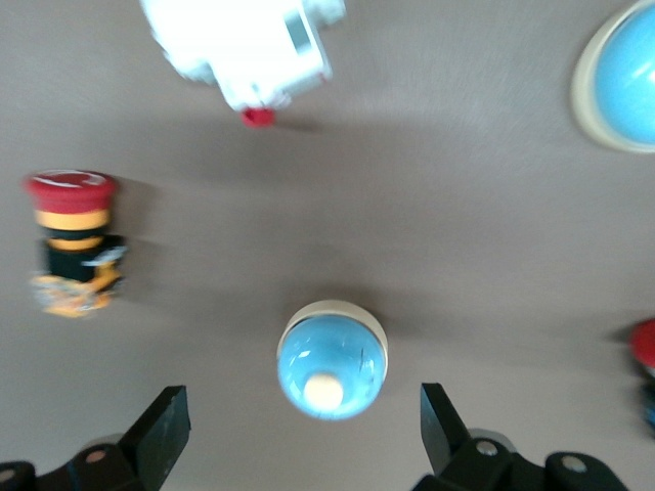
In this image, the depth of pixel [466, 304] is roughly 219 millimeters.
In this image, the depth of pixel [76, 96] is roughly 212 millimeters.
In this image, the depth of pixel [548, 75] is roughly 180 millimeters.
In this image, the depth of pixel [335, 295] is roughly 228 millimeters.
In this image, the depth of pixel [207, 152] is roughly 212 millimeters.
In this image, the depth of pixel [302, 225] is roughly 218 millimeters.
